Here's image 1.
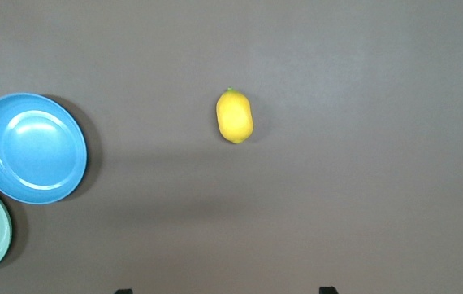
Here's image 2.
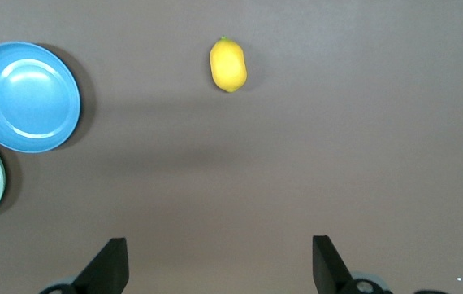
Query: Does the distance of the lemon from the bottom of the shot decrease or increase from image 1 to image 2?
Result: increase
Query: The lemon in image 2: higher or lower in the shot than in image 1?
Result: higher
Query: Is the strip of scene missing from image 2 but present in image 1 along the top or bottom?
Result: top
